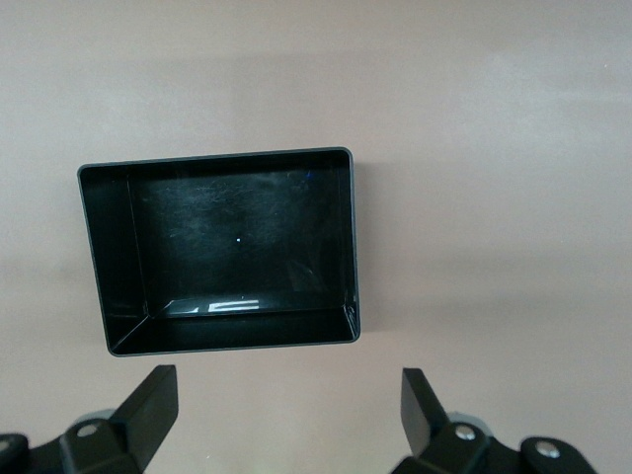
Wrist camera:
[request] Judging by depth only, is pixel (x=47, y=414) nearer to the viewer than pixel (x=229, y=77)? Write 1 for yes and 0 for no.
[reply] 0
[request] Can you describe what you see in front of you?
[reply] I see an empty black rectangular container with its open side facing me, resting on a plain pale surface. The two dark fingers of my gripper show at the bottom of the view, and light reflects off the container's shiny inside.
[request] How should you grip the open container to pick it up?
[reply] I should close my fingers gently on one of its thin upright walls and lift it while keeping it level.
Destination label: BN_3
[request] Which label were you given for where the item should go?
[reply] The item should go to the place labelled BN_3.
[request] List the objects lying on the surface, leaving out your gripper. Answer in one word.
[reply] Container
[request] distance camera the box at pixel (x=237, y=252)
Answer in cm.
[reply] 55.6 cm
